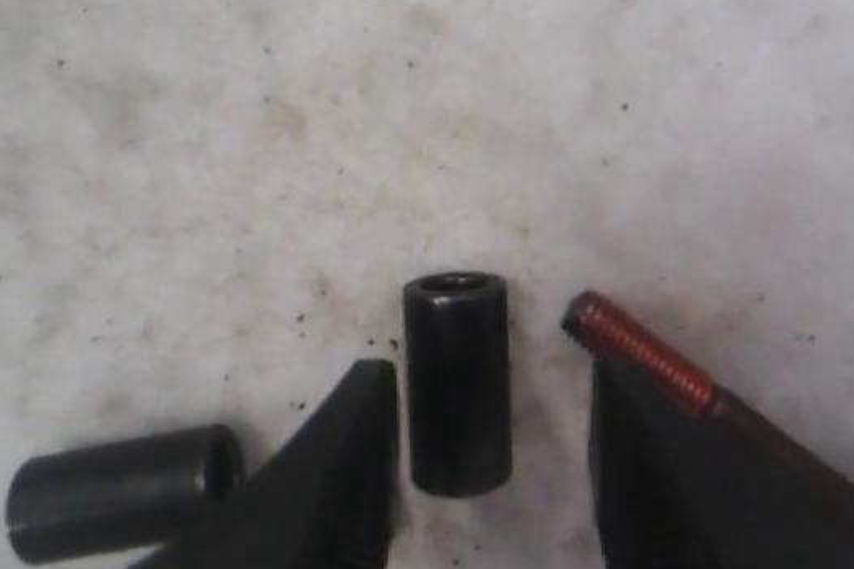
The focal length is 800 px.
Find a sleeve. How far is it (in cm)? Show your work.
Pixel: (458, 382)
Endpoints: (454, 272), (462, 497)
Size in pixels = √((462 − 454)² + (497 − 272)²) = 225 px
Physical size ≈ 3.7 cm
Distance = focal length × physical size ÷ size in pixels = 800 × 3.7 ÷ 225 = 13.2 cm
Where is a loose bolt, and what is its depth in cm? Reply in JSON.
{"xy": [733, 417], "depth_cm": 13.9}
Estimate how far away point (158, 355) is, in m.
0.15
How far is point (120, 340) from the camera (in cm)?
14.6
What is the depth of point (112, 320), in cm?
14.6
